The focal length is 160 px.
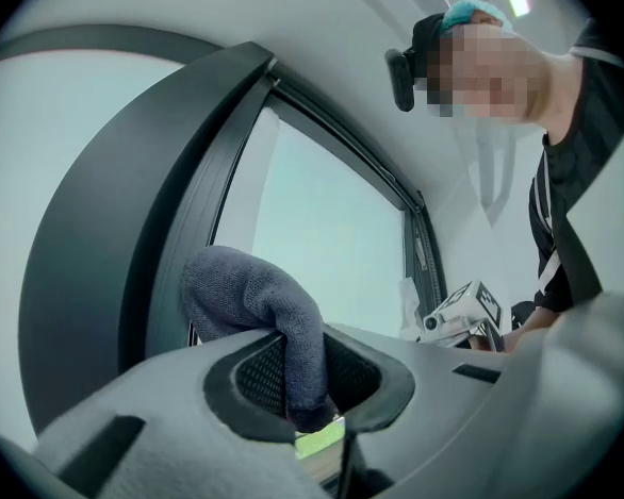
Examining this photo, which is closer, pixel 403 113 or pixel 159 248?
pixel 159 248

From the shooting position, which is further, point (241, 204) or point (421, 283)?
point (421, 283)

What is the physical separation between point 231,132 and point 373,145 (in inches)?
17.30

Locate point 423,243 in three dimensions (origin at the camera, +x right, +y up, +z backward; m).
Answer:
(0.524, 0.028, -0.679)

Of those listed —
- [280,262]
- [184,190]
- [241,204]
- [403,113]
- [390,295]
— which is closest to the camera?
[184,190]

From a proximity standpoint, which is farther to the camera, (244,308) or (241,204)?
(241,204)

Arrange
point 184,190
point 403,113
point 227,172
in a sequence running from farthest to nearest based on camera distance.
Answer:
point 403,113 > point 227,172 > point 184,190

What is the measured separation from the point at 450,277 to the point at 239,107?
2.907 feet

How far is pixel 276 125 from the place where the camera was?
1.110ft

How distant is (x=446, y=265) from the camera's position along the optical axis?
0.609 m

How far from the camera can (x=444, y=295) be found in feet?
1.904

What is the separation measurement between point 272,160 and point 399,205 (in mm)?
655

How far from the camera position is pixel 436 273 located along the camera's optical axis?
24.03 inches

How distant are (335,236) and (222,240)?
28.5 cm

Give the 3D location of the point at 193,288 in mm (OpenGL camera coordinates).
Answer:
(-83, -28, -95)

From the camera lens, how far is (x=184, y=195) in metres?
0.102

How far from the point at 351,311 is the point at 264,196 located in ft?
1.226

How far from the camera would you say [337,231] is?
436 millimetres

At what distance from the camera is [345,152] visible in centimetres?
46.7

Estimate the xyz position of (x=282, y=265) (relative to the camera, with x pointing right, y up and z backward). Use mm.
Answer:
(-59, -32, -319)

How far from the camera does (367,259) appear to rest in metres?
0.516

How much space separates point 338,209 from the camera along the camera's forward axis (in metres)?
0.453

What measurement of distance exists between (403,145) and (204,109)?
0.661 meters
